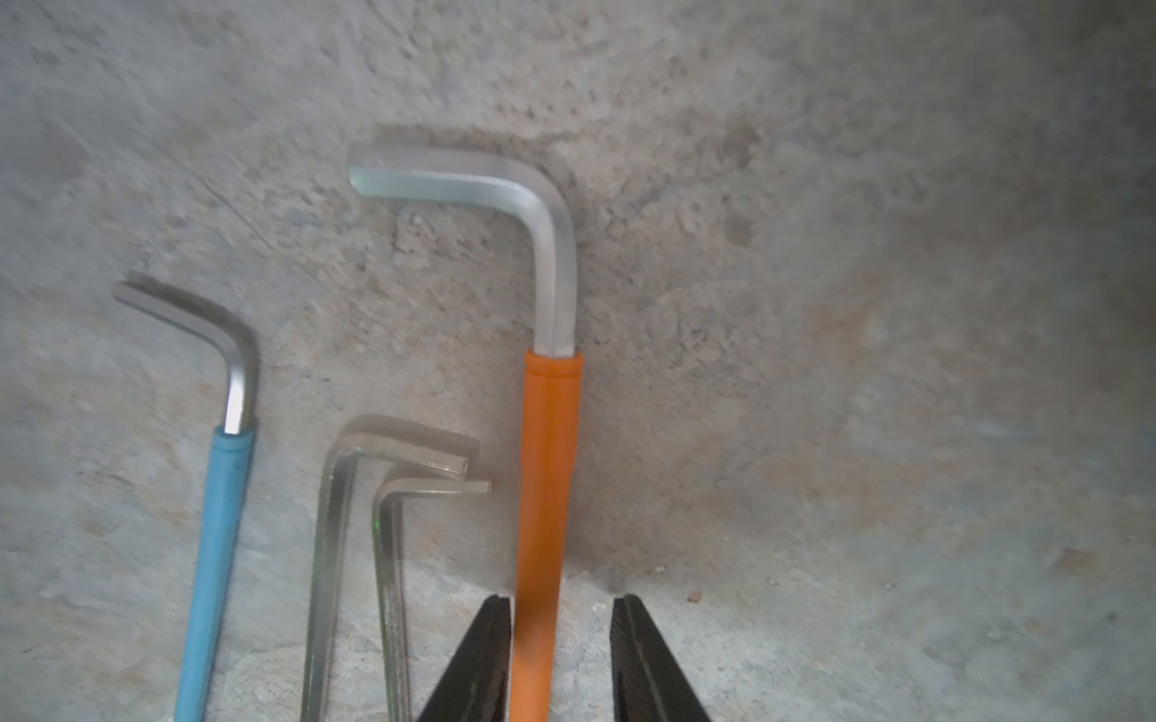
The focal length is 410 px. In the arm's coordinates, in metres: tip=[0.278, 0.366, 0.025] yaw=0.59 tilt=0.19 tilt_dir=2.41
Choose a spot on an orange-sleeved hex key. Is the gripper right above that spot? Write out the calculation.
Orange-sleeved hex key: pixel (391, 171)
Spot straight below the gripper: (567, 601)
Gap right in the image ≈ -0.033 m
Gap up in the image ≈ 0.087 m
Image right, in the arm's axes = (cos(yaw), sin(yaw)) = (cos(0.59), sin(0.59)) = (0.831, 0.556)
Image up, in the arm's axes = (-sin(yaw), cos(yaw)) = (-0.556, 0.831)
Move = gap right × image right + gap up × image up = -0.033 × (0.831, 0.556) + 0.087 × (-0.556, 0.831) = (-0.076, 0.054) m
New position = tip + move = (0.278, 0.366) + (-0.076, 0.054) = (0.202, 0.420) m
Length of the move = √((-0.076)² + 0.054²) = 0.093 m
Lined up (within 0.02 m)? 0.093 ≥ 0.02, so no
